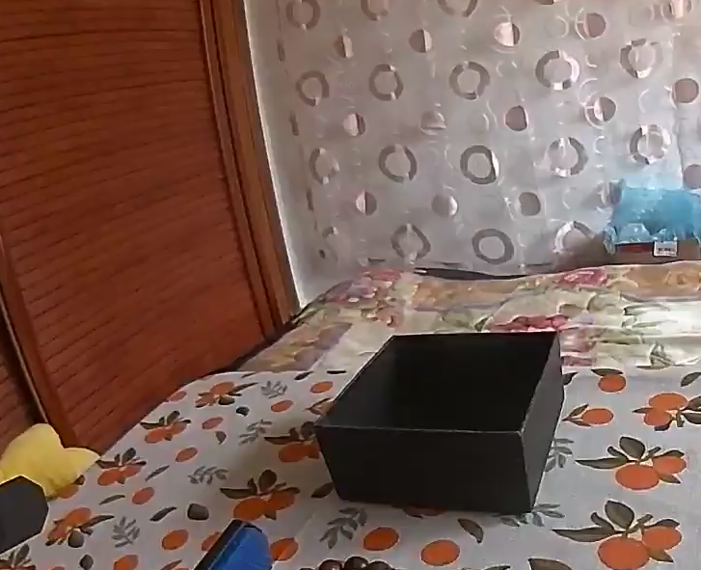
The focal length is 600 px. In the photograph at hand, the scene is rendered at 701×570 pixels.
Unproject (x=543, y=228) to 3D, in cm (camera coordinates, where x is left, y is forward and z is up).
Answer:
(-71.1, 213.8, 22.2)

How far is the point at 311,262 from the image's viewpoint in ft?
8.530

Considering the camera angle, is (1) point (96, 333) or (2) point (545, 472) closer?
(2) point (545, 472)

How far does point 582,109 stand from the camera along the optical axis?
6.381 ft

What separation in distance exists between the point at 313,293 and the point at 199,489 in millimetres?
2229

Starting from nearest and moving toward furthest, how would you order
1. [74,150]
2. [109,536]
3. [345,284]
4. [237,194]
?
[109,536]
[74,150]
[237,194]
[345,284]

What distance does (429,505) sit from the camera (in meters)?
0.332

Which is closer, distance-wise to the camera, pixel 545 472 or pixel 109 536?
pixel 545 472

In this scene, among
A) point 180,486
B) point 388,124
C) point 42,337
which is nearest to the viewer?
point 180,486

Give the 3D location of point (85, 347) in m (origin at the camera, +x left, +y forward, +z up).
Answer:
(0.506, 1.036, -0.098)

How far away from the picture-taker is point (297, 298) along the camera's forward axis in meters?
2.692

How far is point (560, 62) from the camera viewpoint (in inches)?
75.63

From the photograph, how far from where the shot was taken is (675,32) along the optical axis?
170.9cm

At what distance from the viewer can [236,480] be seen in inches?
16.44

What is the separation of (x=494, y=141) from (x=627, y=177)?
1.663ft

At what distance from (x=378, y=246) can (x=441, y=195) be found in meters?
0.347

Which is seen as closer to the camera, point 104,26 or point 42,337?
point 42,337

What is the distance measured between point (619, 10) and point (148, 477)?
79.93 inches

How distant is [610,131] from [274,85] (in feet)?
4.467

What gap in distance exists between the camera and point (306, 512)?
1.185 ft

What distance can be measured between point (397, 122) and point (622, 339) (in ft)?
4.636

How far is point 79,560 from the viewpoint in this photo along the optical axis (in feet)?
1.194

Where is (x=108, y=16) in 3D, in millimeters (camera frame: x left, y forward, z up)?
(537, 1083, 556)
